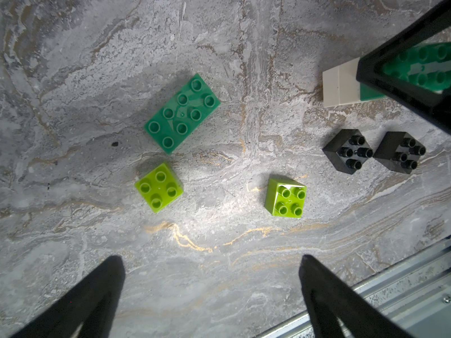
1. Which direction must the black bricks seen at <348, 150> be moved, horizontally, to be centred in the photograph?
Left.
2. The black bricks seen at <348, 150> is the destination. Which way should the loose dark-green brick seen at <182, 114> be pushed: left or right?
Right.
